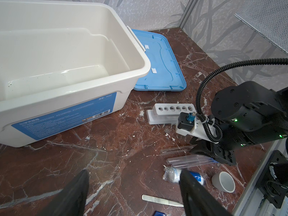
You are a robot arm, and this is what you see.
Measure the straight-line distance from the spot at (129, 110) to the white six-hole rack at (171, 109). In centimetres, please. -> Around 13.2 centimetres.
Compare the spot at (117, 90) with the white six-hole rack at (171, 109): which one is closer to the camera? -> The spot at (117, 90) is closer.
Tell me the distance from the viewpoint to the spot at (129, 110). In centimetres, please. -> Somewhere near 38.5 centimetres.
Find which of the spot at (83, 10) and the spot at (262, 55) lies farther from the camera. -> The spot at (262, 55) is more distant.
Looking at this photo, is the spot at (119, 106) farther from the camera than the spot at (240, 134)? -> yes
